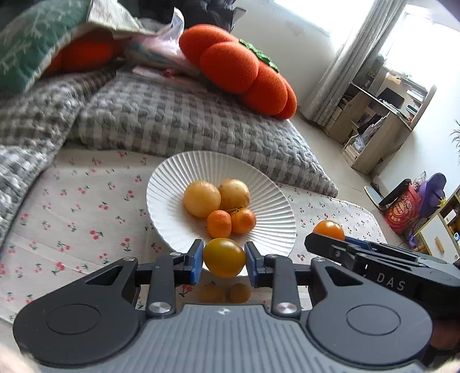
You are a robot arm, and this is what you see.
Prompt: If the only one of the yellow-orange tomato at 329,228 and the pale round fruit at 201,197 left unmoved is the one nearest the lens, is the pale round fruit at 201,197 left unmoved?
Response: no

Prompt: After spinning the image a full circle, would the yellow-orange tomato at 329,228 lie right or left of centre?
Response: right

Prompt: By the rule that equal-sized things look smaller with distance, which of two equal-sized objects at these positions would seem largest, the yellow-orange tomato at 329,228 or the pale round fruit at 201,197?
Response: the yellow-orange tomato

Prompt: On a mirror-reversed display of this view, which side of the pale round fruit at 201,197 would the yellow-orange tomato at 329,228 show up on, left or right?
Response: left

